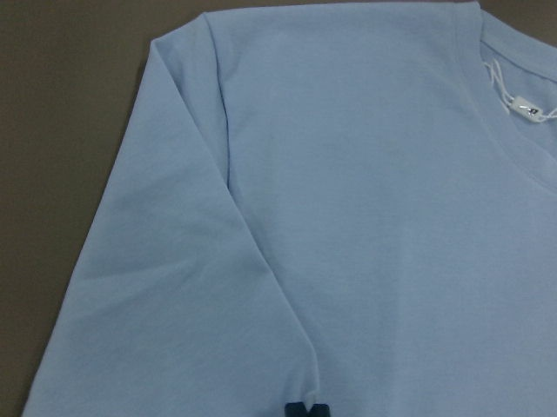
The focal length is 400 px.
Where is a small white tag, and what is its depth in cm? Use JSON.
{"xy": [526, 109], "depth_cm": 24.3}
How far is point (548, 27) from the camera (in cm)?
26.0
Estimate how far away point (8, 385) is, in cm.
16.5
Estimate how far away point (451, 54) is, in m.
0.24
